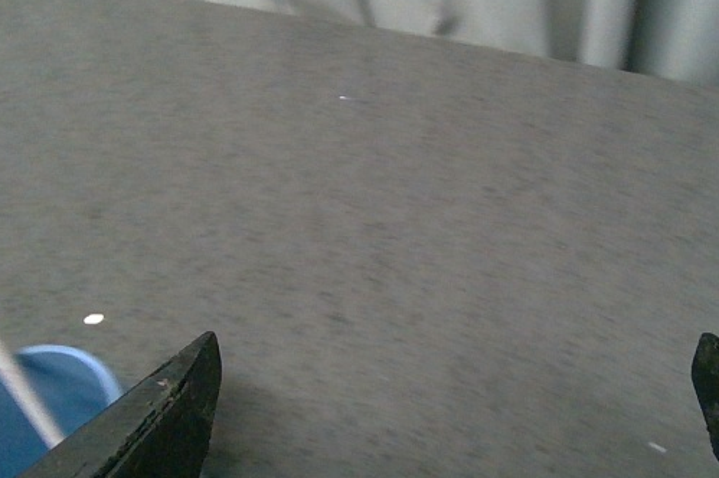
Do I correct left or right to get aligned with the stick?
Left.
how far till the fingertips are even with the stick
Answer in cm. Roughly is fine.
Approx. 8 cm.
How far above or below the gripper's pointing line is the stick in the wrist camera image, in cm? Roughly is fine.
Down 8 cm.
